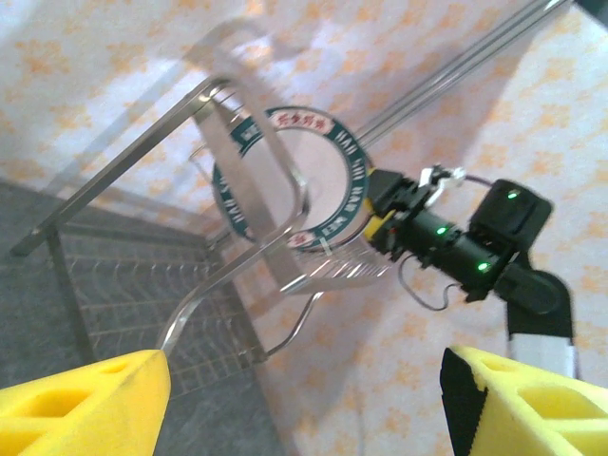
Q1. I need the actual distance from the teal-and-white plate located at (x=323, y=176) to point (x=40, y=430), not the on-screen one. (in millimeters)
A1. 391 mm

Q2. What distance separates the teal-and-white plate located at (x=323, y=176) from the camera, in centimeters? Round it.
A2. 43 cm.

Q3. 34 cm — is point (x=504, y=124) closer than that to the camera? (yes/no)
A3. No.

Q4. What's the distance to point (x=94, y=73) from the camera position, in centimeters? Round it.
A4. Somewhere near 49 cm.

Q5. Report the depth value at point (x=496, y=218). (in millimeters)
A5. 403 mm from the camera.

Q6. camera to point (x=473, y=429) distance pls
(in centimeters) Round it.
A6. 8 cm from the camera.

